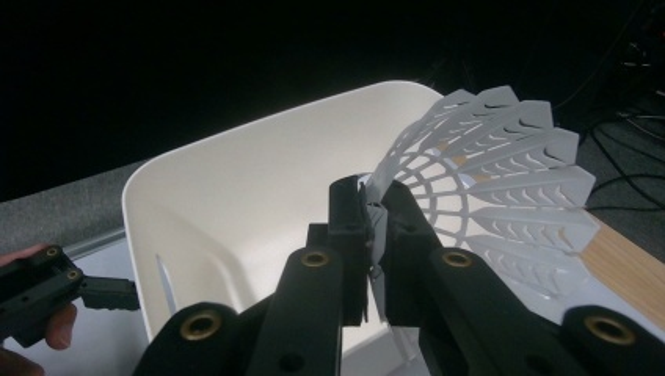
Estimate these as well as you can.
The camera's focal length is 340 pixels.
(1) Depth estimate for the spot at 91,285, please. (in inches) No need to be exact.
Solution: The spot at 91,285 sits about 8 inches away.
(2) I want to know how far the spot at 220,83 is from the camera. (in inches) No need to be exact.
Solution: 46 inches.
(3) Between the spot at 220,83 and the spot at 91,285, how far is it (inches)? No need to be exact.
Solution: Roughly 42 inches.
